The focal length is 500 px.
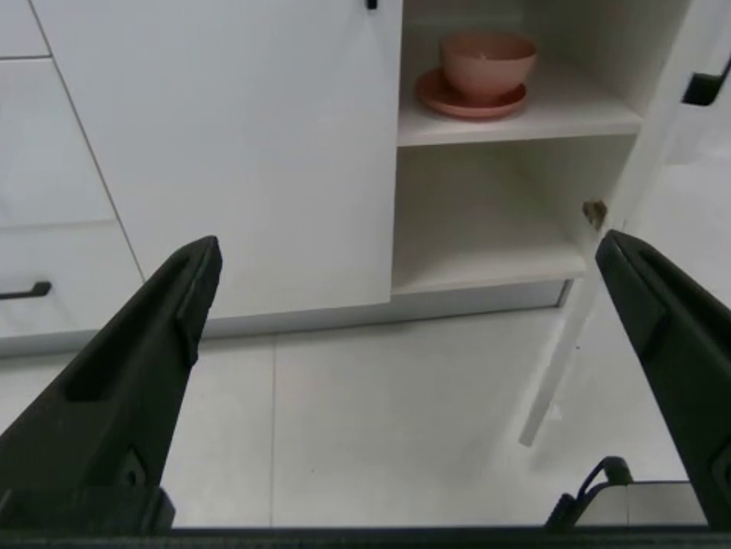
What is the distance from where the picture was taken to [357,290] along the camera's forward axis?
80.0 cm

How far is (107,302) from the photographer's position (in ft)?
2.539

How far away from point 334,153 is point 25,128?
1.201 ft

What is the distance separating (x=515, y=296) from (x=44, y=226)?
2.541ft

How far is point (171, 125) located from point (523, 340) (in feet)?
2.204

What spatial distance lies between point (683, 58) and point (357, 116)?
42.6cm

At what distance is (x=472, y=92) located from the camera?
2.362 ft

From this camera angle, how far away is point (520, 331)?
0.917 metres

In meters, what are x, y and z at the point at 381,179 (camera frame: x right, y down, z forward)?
(0.022, -0.128, 0.678)

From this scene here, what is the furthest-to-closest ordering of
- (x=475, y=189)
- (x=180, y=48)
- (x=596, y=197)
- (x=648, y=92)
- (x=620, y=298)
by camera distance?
(x=475, y=189) > (x=596, y=197) > (x=648, y=92) > (x=180, y=48) > (x=620, y=298)

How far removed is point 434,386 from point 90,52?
26.16 inches

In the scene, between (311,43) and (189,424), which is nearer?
(311,43)

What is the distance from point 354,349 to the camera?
0.890 m

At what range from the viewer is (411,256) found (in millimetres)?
904

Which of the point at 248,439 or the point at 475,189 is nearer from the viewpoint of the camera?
the point at 248,439

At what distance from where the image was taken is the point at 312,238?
28.80 inches

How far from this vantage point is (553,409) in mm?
806

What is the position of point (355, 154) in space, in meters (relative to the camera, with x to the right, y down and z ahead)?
(-0.013, -0.155, 0.654)

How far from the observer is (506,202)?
1.007 metres

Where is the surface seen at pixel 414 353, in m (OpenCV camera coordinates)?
(0.088, 0.140, 0.884)

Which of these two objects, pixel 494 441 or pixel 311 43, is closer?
pixel 311 43

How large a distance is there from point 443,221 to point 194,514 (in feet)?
2.118

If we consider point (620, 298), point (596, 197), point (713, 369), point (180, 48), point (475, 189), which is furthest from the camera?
point (475, 189)
